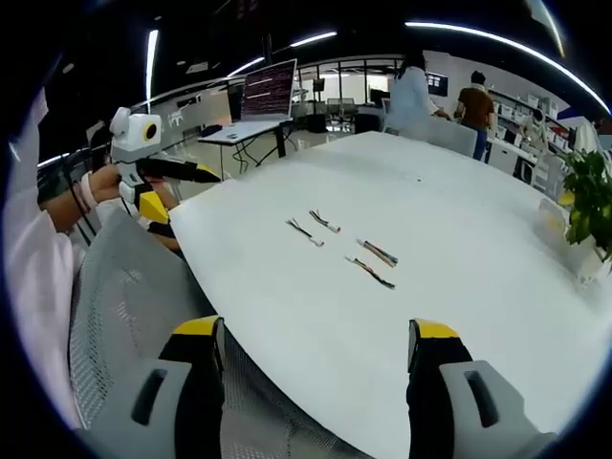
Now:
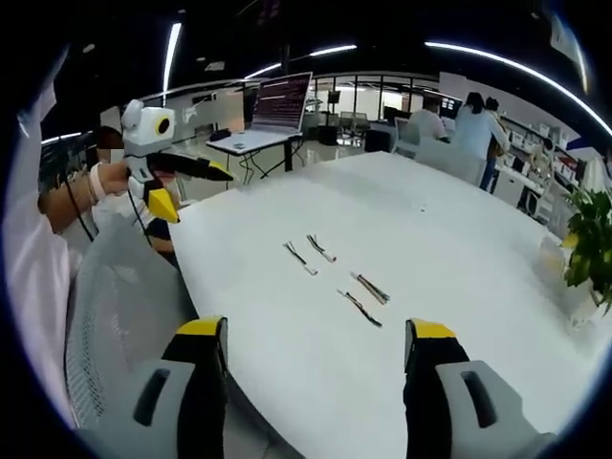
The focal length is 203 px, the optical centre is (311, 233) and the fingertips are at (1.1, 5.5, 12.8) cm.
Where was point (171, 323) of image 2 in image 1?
[180, 309]
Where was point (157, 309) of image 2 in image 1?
[166, 297]
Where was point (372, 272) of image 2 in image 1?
[377, 238]
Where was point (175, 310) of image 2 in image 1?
[184, 297]
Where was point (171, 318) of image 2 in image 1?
[180, 305]
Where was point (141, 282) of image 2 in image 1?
[148, 272]
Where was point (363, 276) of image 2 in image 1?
[369, 242]
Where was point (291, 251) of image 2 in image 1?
[294, 226]
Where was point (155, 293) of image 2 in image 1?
[163, 282]
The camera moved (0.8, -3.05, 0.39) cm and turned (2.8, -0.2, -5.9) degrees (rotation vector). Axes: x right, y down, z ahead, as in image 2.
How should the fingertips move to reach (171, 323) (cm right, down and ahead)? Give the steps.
Match in image 1: (180, 309)
Lens distortion: too large to triangulate
Depth ≈ 21.9 cm
Right of the camera ≈ -20.3 cm
Down from the camera ≈ 13.1 cm
Offset = (right, down, depth) − fingertips = (-20.3, 13.1, 21.9) − (1.1, 5.5, 12.8) = (-21.4, 7.6, 9.1) cm
Between the fingers? no
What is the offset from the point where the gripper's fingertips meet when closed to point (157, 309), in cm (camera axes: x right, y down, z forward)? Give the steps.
Match in image 1: (166, 297)
Lens distortion: too large to triangulate
Depth ≈ 20.5 cm
Right of the camera ≈ -21.5 cm
Down from the camera ≈ 10.6 cm
Offset = (right, down, depth) − fingertips = (-21.5, 10.6, 20.5) − (1.1, 5.5, 12.8) = (-22.6, 5.1, 7.7) cm
Between the fingers? no
